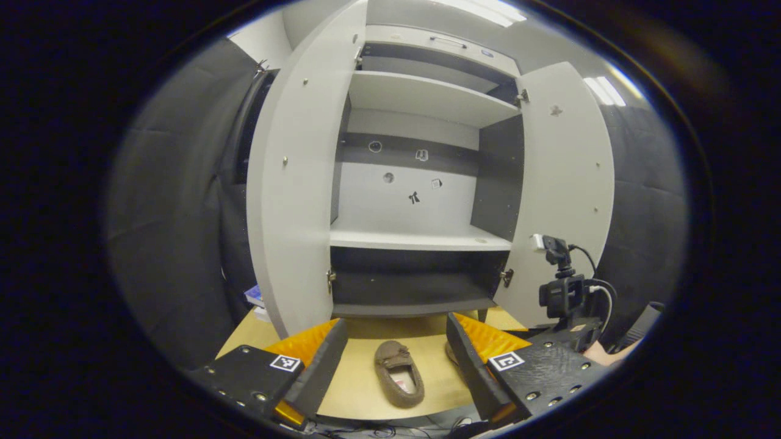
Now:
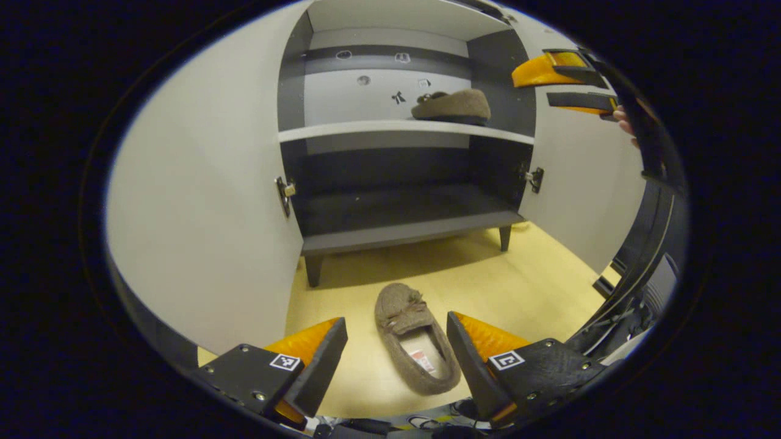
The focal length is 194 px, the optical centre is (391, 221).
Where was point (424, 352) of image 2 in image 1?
[404, 381]
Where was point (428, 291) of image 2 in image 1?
[414, 347]
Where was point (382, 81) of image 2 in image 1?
[403, 180]
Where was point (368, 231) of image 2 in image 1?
[378, 306]
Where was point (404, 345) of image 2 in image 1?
[391, 375]
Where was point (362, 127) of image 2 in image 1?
[384, 246]
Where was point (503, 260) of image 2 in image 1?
hidden
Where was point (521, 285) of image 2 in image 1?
hidden
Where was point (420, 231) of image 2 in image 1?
[413, 310]
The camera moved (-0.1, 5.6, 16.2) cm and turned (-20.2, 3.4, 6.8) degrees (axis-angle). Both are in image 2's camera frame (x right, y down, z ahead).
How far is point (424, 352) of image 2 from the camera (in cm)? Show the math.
Same point in image 1: (404, 381)
Lens distortion: too large to triangulate
Depth ≈ 20.9 cm
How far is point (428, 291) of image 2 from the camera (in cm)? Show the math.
Same point in image 1: (414, 347)
Lens distortion: too large to triangulate
Depth ≈ 31.5 cm
